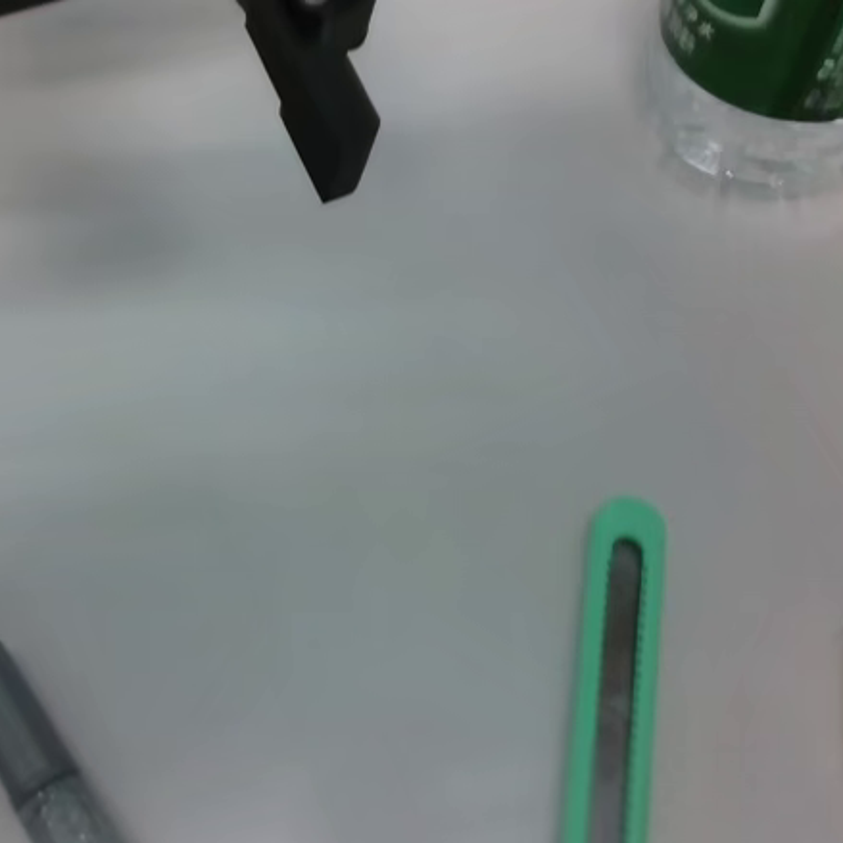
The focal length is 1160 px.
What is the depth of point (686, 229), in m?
0.279
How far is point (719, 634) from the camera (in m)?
0.236
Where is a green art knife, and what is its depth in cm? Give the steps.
Pixel: (607, 711)
Endpoints: (569, 707), (655, 713)
Apparent size = sqrt((655 - 569)^2 + (713 - 707)^2) = 86 px
True size: about 1.6 cm
Distance from the camera = focal length * true size / apparent size = 1160 * 1.6 / 86 = 21.6 cm
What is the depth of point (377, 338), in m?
0.269
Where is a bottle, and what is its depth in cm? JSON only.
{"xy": [784, 77], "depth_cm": 24.5}
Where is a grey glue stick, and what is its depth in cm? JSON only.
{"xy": [54, 807], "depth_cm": 21.7}
